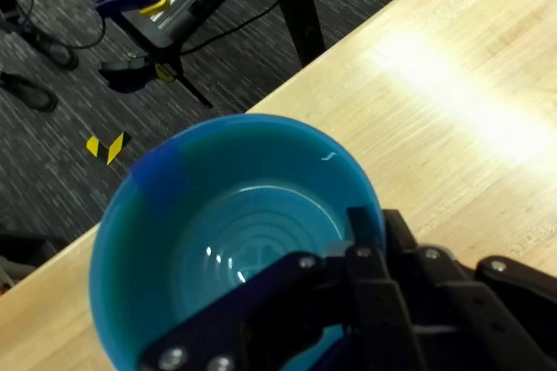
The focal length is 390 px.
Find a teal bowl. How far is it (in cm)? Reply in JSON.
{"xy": [128, 279], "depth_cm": 17.7}
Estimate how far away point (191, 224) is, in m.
0.20
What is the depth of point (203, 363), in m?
0.08
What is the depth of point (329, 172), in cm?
18.3
